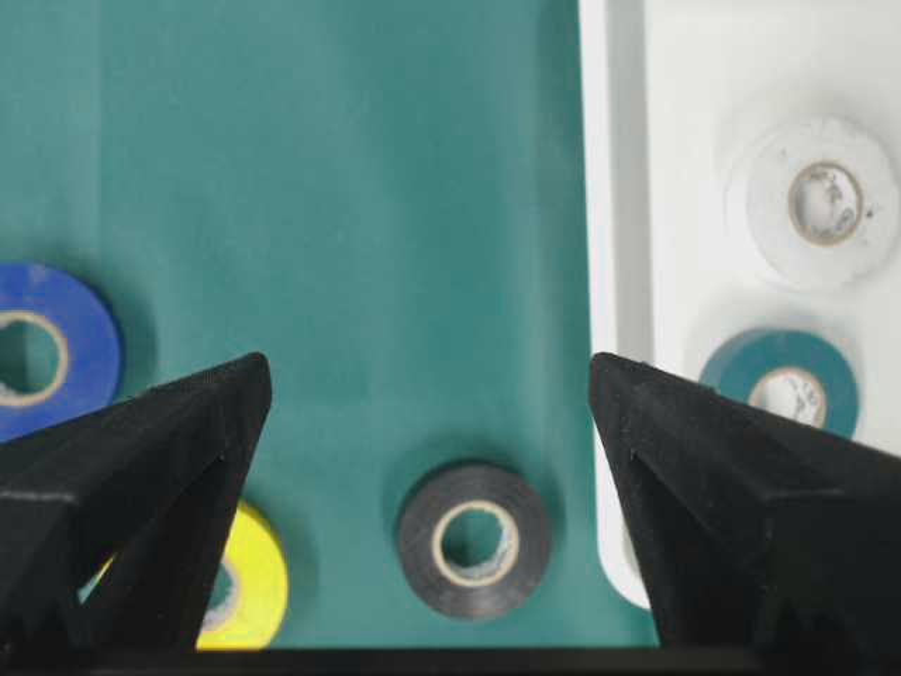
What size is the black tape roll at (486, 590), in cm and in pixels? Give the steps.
True size ≈ 6.6 cm
Edge pixels: (475, 464), (475, 618)
Size in the image = 618 - 464 = 154 px
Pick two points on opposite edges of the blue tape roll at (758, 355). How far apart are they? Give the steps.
True size ≈ 6.4 cm
Edge pixels: (720, 349), (857, 395)
Size in the image = √((857 - 720)² + (395 - 349)²) = 145 px
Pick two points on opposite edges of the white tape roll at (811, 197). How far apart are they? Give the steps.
True size ≈ 7.4 cm
Edge pixels: (778, 129), (853, 279)
Size in the image = √((853 - 778)² + (279 - 129)²) = 168 px
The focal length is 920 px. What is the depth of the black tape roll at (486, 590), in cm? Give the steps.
Depth = focal length · true size / size in the image = 920 · 6.6 / 154 = 39.4 cm
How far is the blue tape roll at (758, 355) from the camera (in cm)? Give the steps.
Depth = focal length · true size / size in the image = 920 · 6.4 / 145 = 40.6 cm
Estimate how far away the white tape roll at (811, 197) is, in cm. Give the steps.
Depth = focal length · true size / size in the image = 920 · 7.4 / 168 = 40.5 cm
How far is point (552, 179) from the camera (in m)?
0.398
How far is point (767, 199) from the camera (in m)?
0.395
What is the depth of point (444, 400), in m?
0.396
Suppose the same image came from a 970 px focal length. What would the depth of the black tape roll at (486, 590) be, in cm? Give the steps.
Depth = focal length · true size / size in the image = 970 · 6.6 / 154 = 41.6 cm
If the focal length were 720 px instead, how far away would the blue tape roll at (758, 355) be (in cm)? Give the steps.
Depth = focal length · true size / size in the image = 720 · 6.4 / 145 = 31.8 cm
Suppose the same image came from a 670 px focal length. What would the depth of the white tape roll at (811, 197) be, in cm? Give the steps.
Depth = focal length · true size / size in the image = 670 · 7.4 / 168 = 29.5 cm
